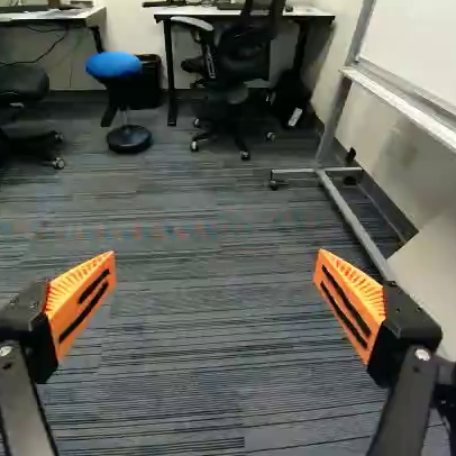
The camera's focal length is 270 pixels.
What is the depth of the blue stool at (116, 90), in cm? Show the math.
Physical size ≈ 62.4 cm
Opposite edges: (111, 52), (126, 153)
Size in pixels = √((126 − 111)² + (153 − 52)²) = 102 px
Depth = focal length × physical size ÷ size in pixels = 270 × 62.4 ÷ 102 = 165.2 cm
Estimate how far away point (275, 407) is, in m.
0.81
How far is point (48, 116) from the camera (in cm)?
237.0
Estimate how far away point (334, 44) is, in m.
1.87
